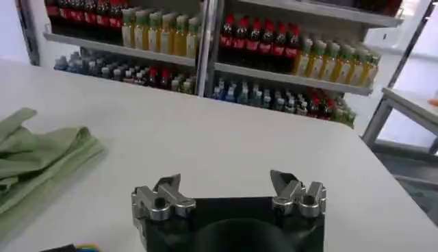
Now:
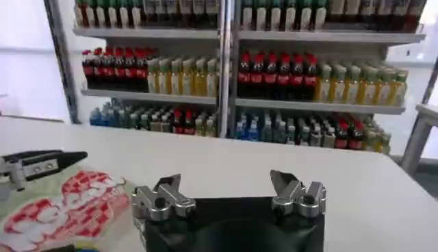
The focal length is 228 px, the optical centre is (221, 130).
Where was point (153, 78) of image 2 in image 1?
[129, 30]
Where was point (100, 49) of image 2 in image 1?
out of view
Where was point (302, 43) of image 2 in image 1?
[287, 12]
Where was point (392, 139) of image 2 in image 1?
[356, 118]
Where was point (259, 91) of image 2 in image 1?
[240, 57]
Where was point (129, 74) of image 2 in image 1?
[101, 22]
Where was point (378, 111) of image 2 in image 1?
[349, 90]
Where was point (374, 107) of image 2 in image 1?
[345, 86]
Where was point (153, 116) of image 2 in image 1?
[127, 72]
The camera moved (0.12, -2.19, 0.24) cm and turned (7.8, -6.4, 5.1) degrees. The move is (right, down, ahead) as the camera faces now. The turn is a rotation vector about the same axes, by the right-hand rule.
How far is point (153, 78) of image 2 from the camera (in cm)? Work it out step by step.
Same point in image 1: (129, 30)
Lens distortion: small
Without the rotation = (129, 30) rotated by (-7.8, 6.4, -5.1) degrees = (154, 75)
Shift in y = 75 − 78 = -3 px, too small to triangulate
Depth by eye ≈ 134.3 cm
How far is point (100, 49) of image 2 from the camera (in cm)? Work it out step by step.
Same point in image 1: out of view, so can't triangulate
Depth by eye ≈ 144.7 cm
